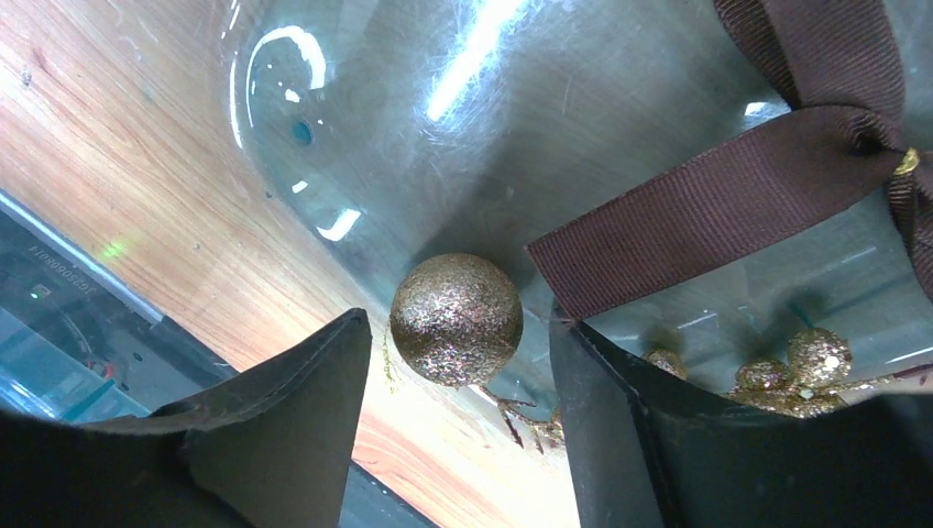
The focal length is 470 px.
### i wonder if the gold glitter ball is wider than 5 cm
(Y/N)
N

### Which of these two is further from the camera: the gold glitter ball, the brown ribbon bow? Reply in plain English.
In terms of distance to the camera, between the gold glitter ball and the brown ribbon bow the larger belongs to the gold glitter ball.

